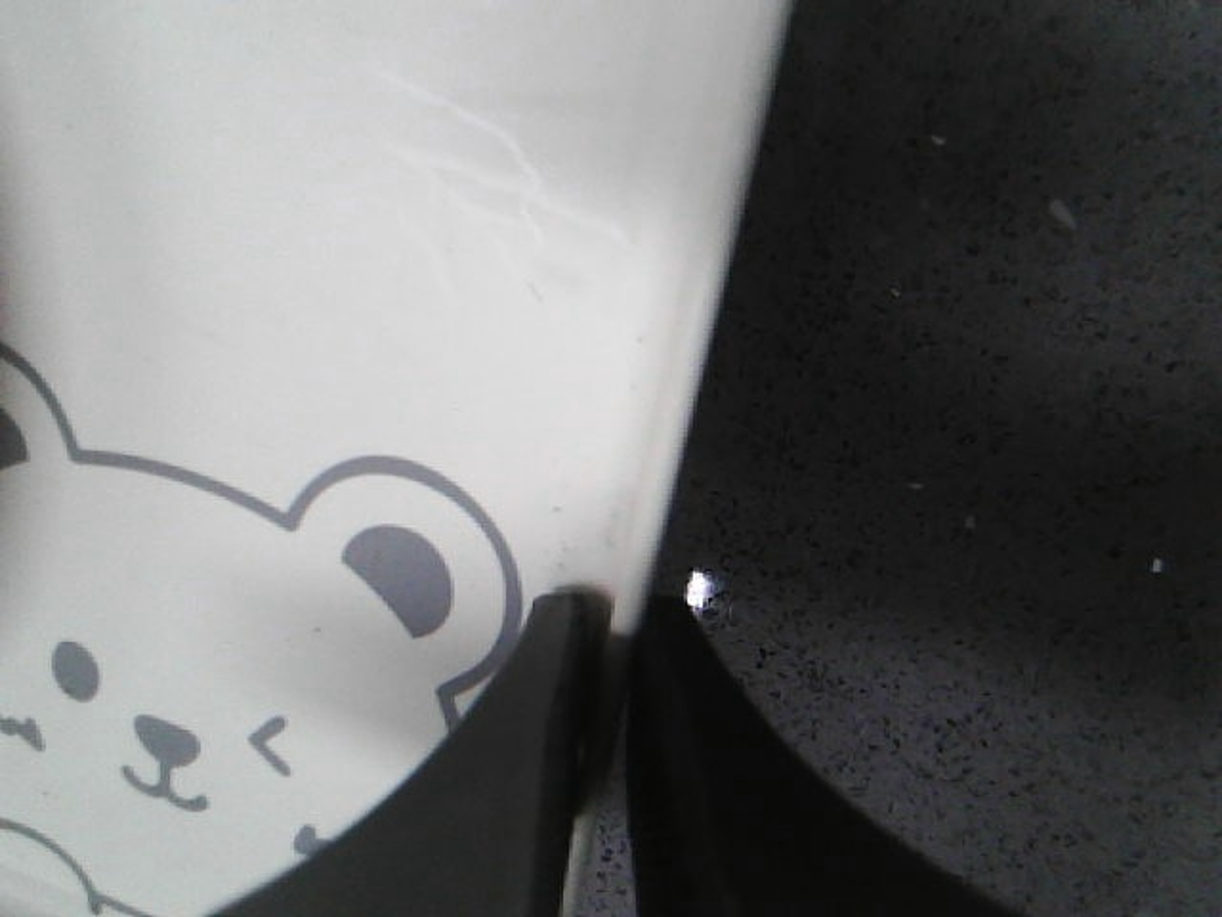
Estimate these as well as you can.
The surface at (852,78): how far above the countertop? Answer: 0 millimeters
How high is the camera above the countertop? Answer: 219 millimeters
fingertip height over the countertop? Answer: 106 millimeters
